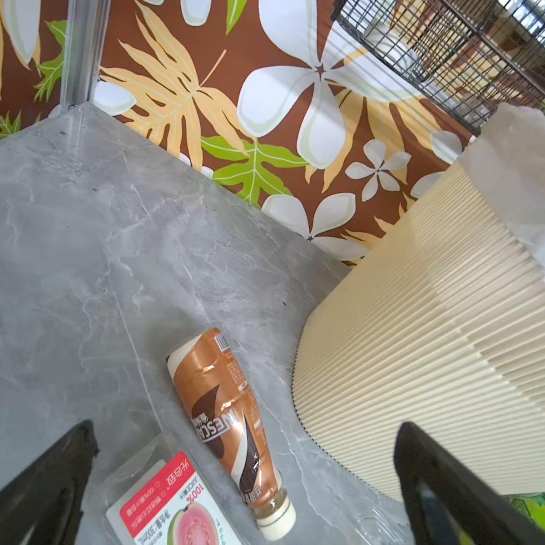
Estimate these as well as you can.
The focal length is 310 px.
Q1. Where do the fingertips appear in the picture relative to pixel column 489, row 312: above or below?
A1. below

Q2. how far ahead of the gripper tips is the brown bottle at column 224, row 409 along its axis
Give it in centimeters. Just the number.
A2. 11.2

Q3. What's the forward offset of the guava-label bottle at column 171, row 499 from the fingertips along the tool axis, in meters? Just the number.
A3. 0.052

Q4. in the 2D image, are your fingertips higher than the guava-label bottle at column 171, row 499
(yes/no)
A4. yes

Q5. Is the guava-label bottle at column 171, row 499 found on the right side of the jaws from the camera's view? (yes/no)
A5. no

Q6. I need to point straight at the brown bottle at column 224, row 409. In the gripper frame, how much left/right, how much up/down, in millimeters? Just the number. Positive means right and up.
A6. -15, -120

